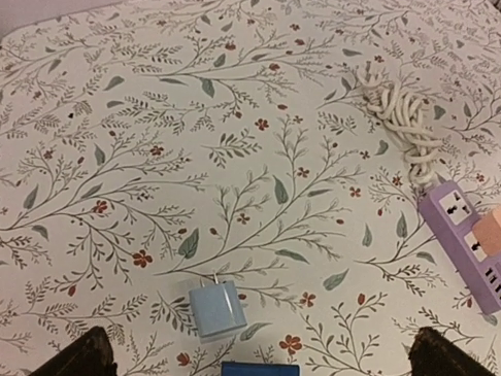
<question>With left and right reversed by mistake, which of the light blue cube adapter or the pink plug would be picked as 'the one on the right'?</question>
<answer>the light blue cube adapter</answer>
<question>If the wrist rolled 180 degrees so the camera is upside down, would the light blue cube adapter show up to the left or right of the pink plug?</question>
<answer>right</answer>
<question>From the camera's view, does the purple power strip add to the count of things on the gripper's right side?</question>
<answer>yes</answer>
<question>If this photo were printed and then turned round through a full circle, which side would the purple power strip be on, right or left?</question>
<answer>right</answer>
